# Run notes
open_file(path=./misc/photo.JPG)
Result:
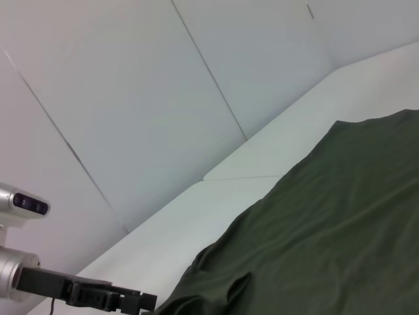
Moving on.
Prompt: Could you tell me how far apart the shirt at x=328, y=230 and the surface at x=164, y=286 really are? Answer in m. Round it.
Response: ~0.24 m

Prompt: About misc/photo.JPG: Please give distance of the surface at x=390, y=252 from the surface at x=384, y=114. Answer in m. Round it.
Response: ~0.38 m

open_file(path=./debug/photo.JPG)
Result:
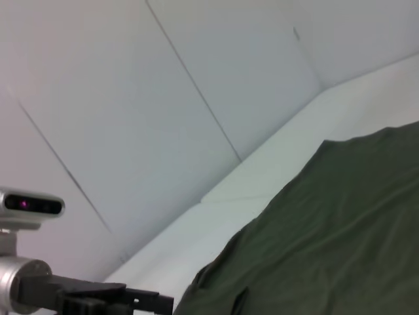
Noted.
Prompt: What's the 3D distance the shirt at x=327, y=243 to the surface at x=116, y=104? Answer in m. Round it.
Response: ~0.64 m

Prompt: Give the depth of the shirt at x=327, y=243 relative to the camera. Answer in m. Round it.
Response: ~0.47 m

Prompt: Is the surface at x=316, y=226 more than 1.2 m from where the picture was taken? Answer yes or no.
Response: no

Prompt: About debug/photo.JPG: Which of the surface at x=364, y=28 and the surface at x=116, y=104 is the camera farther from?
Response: the surface at x=364, y=28

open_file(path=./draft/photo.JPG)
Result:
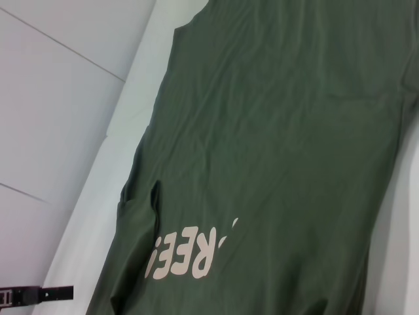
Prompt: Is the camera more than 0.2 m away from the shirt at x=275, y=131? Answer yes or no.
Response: yes

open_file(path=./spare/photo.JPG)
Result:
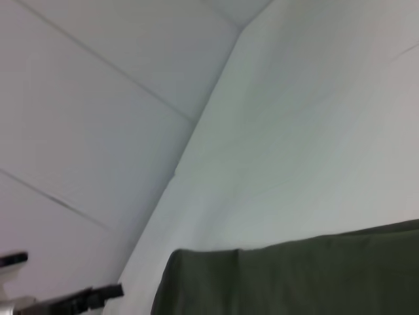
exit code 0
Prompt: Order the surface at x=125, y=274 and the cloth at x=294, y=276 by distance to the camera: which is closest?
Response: the cloth at x=294, y=276

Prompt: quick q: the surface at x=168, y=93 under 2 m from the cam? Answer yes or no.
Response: yes

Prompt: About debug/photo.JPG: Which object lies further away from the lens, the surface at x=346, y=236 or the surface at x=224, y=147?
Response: the surface at x=224, y=147

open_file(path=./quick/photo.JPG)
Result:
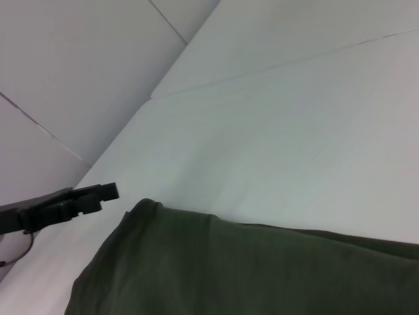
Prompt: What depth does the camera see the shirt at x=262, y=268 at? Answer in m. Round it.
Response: ~0.32 m

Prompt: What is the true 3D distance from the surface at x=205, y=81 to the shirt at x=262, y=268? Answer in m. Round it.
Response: ~0.48 m

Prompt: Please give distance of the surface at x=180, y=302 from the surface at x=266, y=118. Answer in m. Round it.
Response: ~0.25 m

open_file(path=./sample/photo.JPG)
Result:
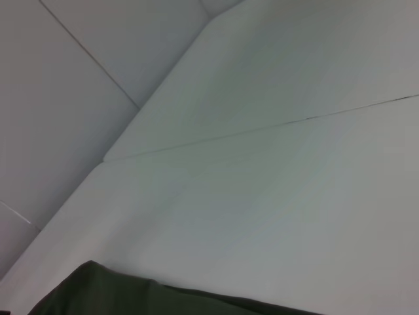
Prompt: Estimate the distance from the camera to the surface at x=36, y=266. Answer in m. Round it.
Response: ~0.73 m

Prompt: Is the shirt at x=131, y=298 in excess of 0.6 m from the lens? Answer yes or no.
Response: no

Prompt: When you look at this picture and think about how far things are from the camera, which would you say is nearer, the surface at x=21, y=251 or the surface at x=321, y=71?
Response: the surface at x=321, y=71

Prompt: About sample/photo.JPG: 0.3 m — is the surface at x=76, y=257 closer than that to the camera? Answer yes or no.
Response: no

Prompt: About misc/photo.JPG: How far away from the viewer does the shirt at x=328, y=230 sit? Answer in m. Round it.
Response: ~0.45 m

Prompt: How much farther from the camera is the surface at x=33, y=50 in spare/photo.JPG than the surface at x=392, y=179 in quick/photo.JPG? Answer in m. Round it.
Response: 0.70 m

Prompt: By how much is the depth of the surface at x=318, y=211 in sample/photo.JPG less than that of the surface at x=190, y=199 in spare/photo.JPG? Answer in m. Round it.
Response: 0.46 m

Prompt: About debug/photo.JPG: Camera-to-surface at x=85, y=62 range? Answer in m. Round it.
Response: ~0.92 m

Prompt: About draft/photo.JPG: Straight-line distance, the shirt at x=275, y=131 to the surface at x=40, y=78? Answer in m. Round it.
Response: ~0.82 m

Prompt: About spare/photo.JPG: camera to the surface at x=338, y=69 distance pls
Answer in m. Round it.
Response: ~0.60 m

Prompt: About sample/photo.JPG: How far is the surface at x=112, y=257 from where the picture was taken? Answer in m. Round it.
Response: ~0.57 m

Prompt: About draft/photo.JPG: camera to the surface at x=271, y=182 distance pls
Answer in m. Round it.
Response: ~0.35 m

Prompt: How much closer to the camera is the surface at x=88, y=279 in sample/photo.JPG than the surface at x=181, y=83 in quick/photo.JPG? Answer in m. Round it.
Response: 0.30 m

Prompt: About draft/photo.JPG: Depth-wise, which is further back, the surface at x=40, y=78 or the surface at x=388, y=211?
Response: the surface at x=40, y=78

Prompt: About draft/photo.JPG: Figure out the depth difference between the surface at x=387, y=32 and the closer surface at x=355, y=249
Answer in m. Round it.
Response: ~0.07 m

